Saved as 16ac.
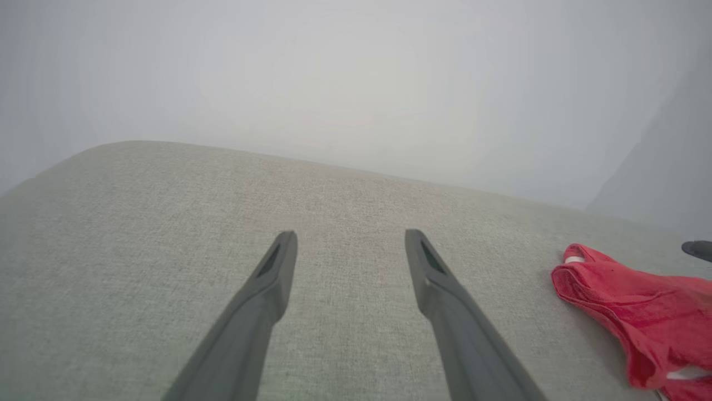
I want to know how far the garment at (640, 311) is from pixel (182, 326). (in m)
0.341 m.
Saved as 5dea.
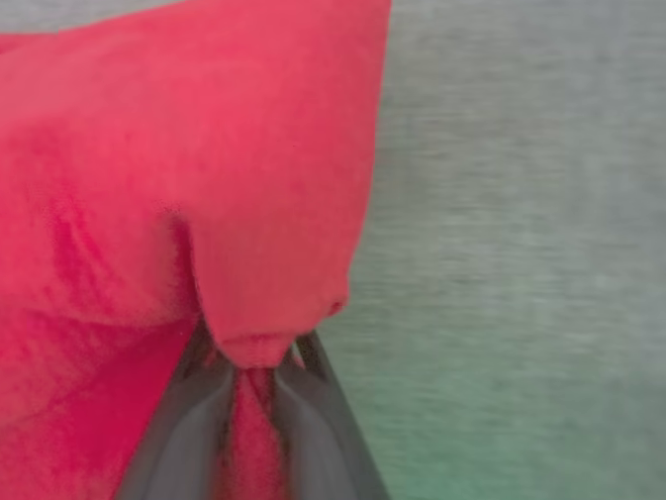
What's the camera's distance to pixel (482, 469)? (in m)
0.122 m.
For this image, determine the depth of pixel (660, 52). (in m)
0.142 m.
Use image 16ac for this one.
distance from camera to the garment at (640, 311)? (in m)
0.207 m.
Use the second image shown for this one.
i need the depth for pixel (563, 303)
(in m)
0.128 m.
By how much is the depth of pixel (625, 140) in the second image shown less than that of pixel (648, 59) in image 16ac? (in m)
0.371 m.
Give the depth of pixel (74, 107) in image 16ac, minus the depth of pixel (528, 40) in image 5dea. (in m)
0.405 m.
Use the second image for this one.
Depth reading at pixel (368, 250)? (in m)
0.132 m.
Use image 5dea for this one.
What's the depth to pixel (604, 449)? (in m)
0.122 m.
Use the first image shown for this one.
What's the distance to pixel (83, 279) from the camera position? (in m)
0.188 m.
